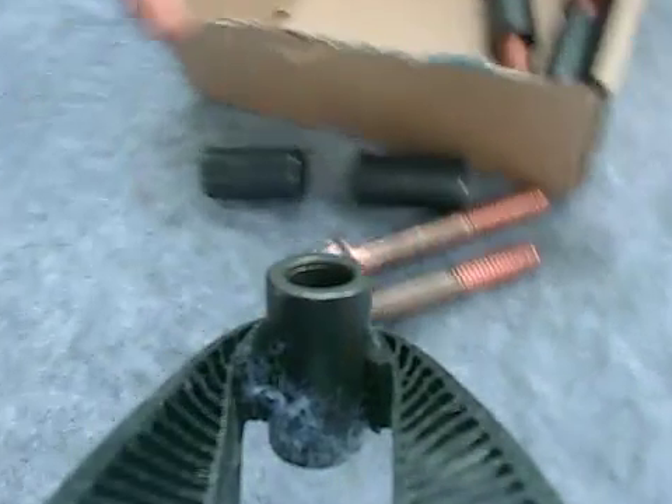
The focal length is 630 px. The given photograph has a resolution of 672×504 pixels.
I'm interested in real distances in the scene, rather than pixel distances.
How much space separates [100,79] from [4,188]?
0.200ft

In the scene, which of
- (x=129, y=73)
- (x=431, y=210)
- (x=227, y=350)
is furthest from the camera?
(x=129, y=73)

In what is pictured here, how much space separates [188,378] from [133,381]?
10.2 centimetres

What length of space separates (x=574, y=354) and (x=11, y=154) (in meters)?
0.22

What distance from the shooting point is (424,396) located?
105 mm

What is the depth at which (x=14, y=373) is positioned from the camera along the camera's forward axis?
206 mm

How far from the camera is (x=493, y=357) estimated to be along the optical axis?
7.23 inches

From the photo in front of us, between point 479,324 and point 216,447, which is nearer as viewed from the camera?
point 216,447

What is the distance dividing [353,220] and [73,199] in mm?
107

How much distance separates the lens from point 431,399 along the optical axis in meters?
0.10

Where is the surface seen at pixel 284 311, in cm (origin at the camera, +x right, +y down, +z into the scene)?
(-0.9, 1.0, 10.8)

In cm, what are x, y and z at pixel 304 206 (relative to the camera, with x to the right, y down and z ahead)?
(-1.1, -1.6, 22.1)

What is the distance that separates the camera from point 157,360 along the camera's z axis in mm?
201

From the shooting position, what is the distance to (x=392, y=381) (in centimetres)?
11.0

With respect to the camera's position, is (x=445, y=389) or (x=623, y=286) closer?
(x=445, y=389)

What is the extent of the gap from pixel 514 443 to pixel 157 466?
50mm

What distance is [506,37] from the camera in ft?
0.74

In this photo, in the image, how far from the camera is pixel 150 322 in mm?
208

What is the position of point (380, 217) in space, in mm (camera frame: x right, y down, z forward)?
(15, -12, 214)

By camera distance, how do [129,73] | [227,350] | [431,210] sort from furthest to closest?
[129,73]
[431,210]
[227,350]

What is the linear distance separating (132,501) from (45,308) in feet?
0.50

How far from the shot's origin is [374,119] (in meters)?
0.21
